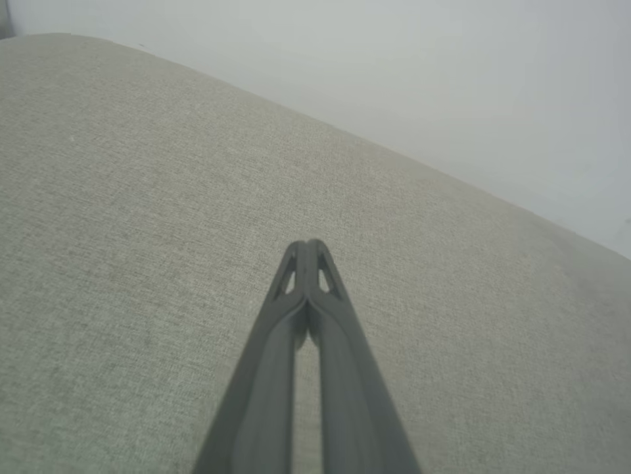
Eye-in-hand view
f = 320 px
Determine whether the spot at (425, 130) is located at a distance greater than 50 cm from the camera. yes
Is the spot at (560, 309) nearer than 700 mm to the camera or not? yes
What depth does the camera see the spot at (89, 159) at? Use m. 0.239 m
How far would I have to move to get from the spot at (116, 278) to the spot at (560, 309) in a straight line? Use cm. 39.2 cm
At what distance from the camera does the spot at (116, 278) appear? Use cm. 18.7 cm
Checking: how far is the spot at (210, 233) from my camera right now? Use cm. 23.0 cm
